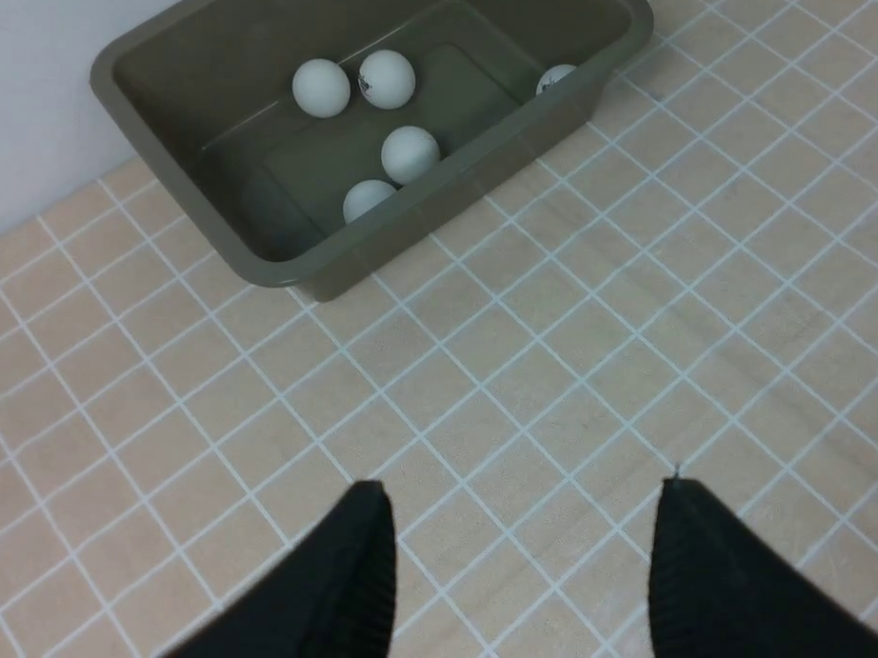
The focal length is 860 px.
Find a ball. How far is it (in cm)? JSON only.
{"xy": [319, 83], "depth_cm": 60.1}
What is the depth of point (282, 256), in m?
0.57
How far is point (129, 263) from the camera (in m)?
0.58
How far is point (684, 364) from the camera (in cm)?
52.5
